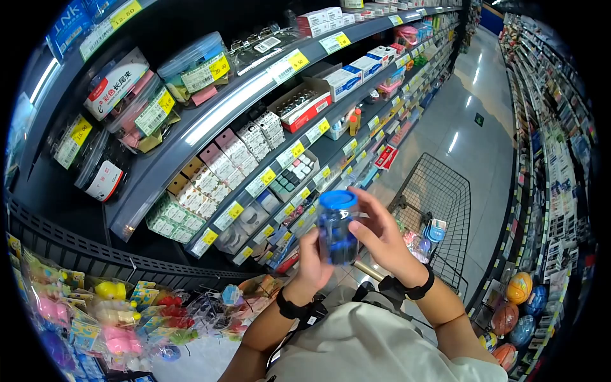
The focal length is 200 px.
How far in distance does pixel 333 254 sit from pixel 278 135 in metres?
0.320

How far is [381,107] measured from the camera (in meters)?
0.838

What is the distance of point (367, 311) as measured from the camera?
0.322m

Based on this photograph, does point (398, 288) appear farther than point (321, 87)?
No

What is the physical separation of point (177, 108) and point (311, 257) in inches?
13.43

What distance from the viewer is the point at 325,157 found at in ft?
2.536

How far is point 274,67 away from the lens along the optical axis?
0.957ft

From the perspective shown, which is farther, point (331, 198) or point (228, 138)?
point (228, 138)

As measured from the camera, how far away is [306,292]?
1.074 feet

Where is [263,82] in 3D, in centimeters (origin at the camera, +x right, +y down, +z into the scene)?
(-6.7, -18.6, 29.1)

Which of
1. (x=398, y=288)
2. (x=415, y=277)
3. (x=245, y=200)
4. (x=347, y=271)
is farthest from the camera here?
(x=347, y=271)

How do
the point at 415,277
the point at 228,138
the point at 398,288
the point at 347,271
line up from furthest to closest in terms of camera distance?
the point at 347,271
the point at 228,138
the point at 398,288
the point at 415,277

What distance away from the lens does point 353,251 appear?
31.5 cm

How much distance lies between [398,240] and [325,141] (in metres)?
0.601

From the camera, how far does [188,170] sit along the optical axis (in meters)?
0.389

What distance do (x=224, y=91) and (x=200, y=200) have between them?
251mm

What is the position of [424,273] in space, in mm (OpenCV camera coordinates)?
(203, 137, 264)

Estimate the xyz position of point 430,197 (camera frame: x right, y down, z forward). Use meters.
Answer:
(0.822, 0.031, 1.084)

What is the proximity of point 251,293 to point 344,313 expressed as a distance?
0.529 metres

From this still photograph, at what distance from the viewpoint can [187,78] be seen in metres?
0.213

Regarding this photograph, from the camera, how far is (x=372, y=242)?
25.9 cm

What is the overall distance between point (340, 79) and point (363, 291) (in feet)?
1.970
